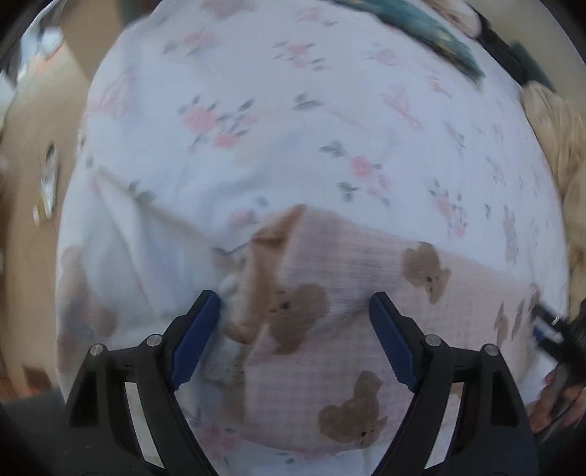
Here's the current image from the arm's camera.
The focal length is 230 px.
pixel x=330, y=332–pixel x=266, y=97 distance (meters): 0.155
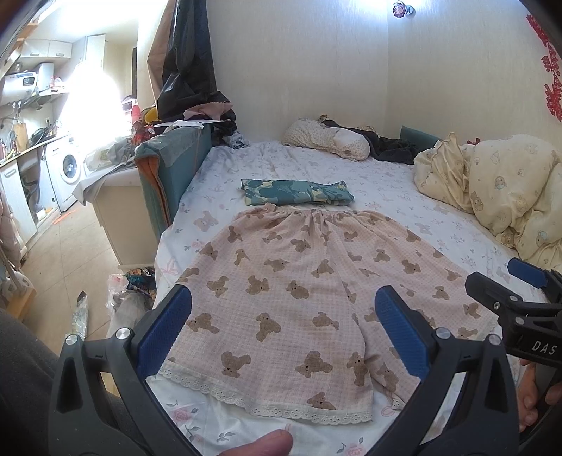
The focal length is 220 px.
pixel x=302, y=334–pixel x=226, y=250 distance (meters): 0.233
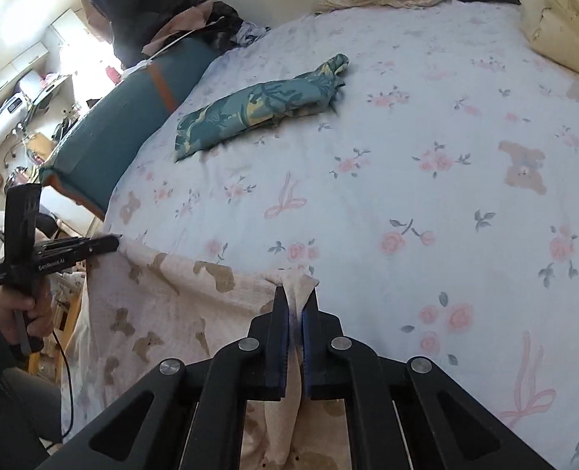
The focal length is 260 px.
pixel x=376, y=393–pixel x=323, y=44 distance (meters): 0.693
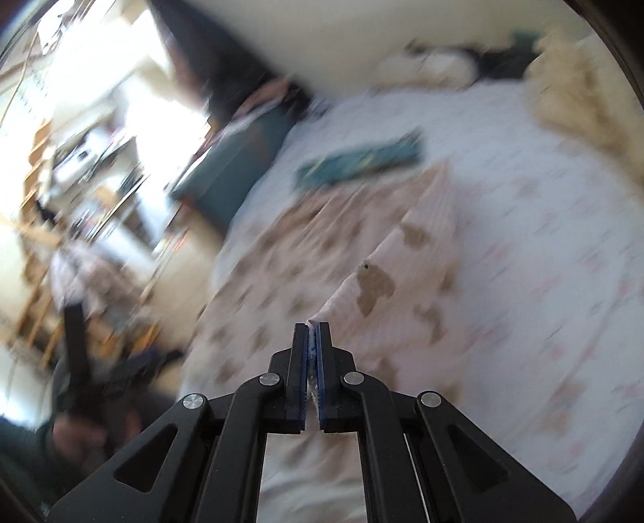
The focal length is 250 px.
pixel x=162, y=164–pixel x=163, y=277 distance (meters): 1.420
